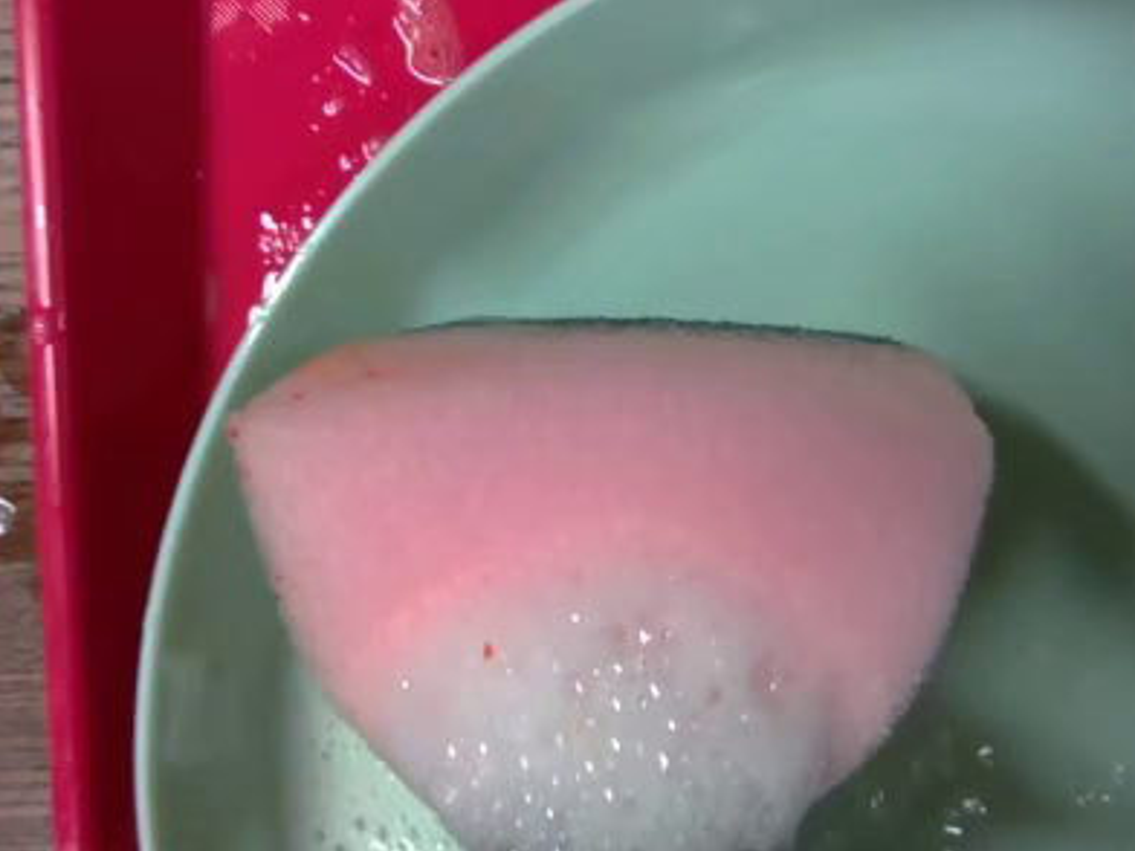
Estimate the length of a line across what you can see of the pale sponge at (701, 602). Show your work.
Physical size: about 5.0 cm
Endpoints: (447, 331), (854, 766)
Size in the image = sqrt((854 - 447)^2 + (766 - 331)^2) = 596 px
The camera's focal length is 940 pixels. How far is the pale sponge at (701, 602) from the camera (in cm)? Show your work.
Distance = focal length * physical size / size in the image = 940 * 5.0 / 596 = 7.9 cm
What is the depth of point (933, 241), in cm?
10.6
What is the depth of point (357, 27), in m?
0.115
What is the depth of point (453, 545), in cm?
7.5
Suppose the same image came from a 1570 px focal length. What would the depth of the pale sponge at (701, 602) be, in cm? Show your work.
Distance = focal length * physical size / size in the image = 1570 * 5.0 / 596 = 13.2 cm
